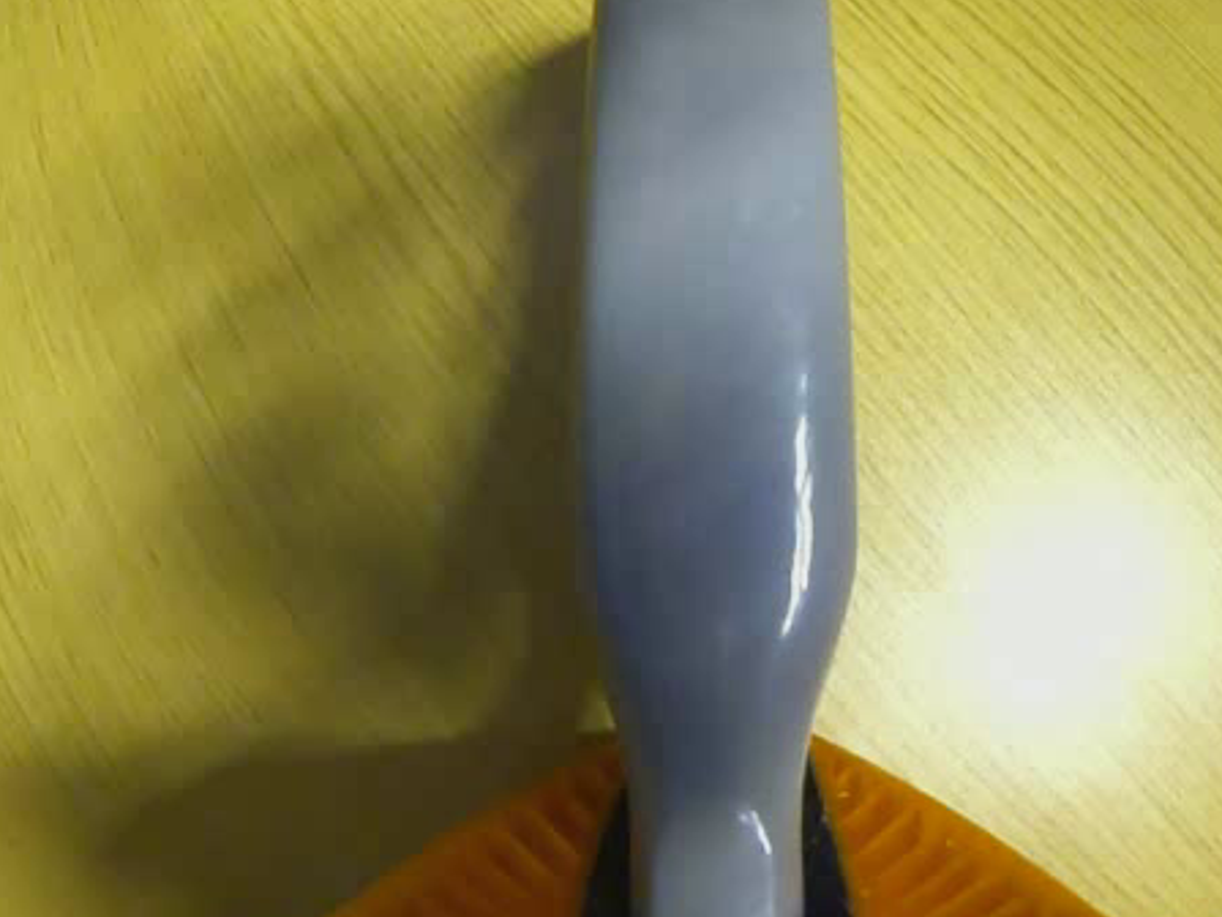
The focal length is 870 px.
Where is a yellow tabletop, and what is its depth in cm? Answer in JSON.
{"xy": [75, 326], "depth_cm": 13.1}
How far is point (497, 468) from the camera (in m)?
0.133
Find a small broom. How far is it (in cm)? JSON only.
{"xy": [718, 326], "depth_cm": 9.2}
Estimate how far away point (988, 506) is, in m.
0.138
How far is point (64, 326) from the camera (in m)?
0.131
